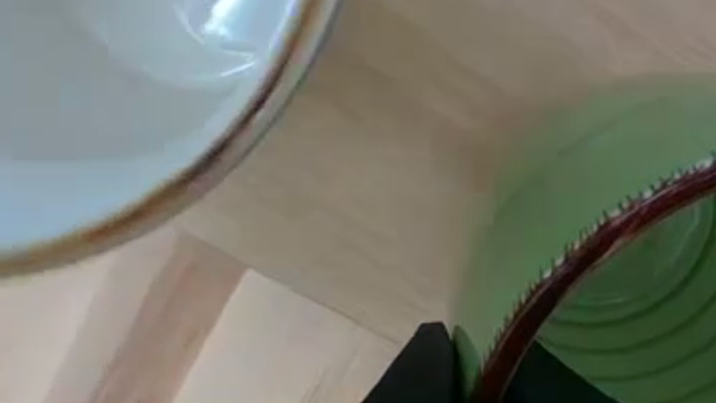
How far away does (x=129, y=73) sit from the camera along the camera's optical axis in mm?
184

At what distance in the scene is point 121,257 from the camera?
243mm

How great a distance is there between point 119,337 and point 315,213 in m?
0.108

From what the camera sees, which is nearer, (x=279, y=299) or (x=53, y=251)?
(x=53, y=251)

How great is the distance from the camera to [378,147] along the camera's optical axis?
18.7cm

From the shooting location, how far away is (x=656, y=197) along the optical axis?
0.073m

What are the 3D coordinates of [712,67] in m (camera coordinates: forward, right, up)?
(0.178, 0.100, 0.038)

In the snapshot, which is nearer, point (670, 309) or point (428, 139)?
point (670, 309)

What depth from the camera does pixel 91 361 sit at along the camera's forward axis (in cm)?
25.2

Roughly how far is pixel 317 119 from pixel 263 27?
0.029 meters

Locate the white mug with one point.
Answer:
(19,55)

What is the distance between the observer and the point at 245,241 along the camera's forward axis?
0.195 m

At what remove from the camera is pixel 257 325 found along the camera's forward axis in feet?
0.809

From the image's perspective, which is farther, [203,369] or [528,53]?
[203,369]

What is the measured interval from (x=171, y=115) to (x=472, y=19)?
8.6 cm

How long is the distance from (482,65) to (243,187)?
0.250 ft

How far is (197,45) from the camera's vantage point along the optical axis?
0.184m

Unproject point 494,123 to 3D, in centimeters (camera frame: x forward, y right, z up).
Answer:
(18.4, 3.9, 2.2)
